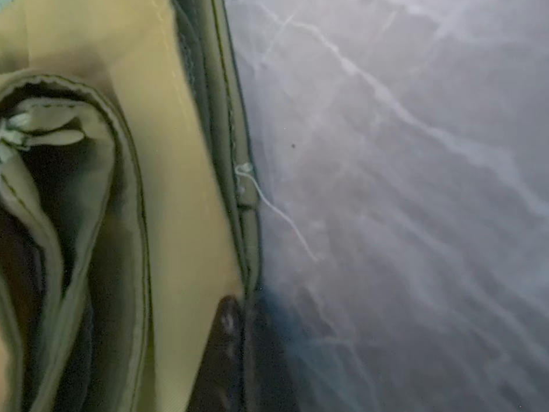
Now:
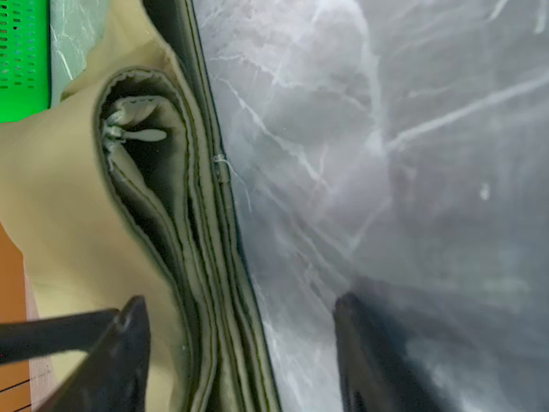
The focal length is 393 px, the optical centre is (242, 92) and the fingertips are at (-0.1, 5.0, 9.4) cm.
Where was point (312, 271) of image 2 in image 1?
[508, 368]
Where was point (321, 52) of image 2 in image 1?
out of view
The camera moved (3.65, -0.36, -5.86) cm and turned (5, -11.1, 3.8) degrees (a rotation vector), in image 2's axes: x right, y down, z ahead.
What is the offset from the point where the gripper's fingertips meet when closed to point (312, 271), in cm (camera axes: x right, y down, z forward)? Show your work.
Match in image 1: (508, 368)
Lens distortion: small
With the camera's turn undone = (508, 368) rotated by (-5, 11.1, -3.8) degrees = (692, 457)
Parallax in x = 692 − 312 = 380 px
Pixels from centre = 692 − 242 = 450 px
Depth = (focal length × move right − pixels from centre × move ahead) ÷ parallax = (393 × 3.65 − 450 × (-5.86)) ÷ 380 = (1434.45 − (-2637)) ÷ 380 = 4071.45 ÷ 380 = 10.7 cm
Right of the camera ≈ 1.9 cm
Down from the camera ≈ 4.6 cm
From the fingertips = (right, down, depth) − fingertips = (1.9, 4.6, 10.7) − (-0.1, 5.0, 9.4) = (2.0, -0.4, 1.3) cm
If I closed now, would that point be between the fingertips? maybe
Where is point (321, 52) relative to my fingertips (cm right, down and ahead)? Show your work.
Match in image 1: out of view, so can't triangulate
Estimated depth ≈ 10.3 cm
Right of the camera = (x − centre x) × depth ÷ focal length = (321 − 242) × 10.3 ÷ 393 = 2.1 cm
Down from the camera = (y − centre y) × depth ÷ focal length = (52 − 92) × 10.3 ÷ 393 = -1.0 cm
From the fingertips = (right, down, depth) − fingertips = (2.1, -1.0, 10.3) − (-0.1, 5.0, 9.4) = (2.2, -6.0, 0.9) cm
If I closed now, would that point be between the fingertips? no
